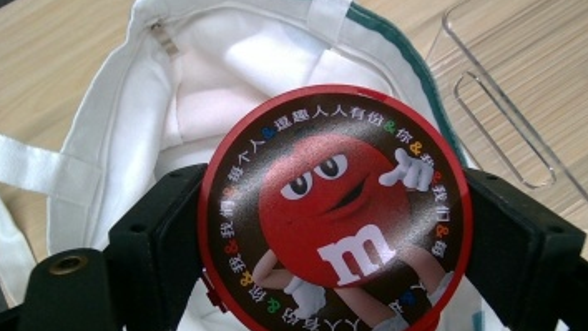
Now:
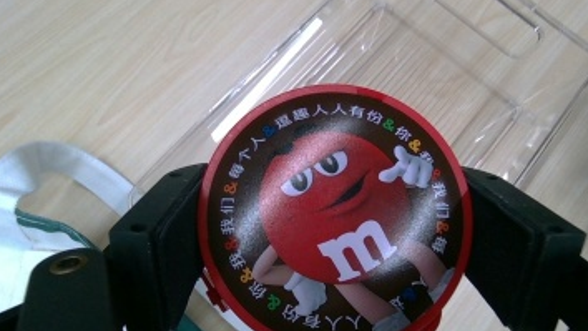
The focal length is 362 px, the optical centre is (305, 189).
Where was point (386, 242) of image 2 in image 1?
moved
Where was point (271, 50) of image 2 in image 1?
out of view
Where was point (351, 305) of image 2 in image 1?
moved
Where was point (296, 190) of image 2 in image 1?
moved
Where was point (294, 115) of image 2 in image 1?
moved
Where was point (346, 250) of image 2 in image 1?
moved
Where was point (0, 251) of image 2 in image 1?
[298, 50]
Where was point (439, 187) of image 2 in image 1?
moved
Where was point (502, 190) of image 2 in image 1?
on the gripper
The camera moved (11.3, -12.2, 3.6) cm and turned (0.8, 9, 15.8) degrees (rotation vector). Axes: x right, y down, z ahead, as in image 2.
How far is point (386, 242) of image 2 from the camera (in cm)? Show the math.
Same point in image 1: it moved, so can't triangulate
Estimated depth ≈ 8.2 cm
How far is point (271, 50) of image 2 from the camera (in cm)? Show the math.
Same point in image 1: out of view, so can't triangulate
Estimated depth ≈ 30.0 cm
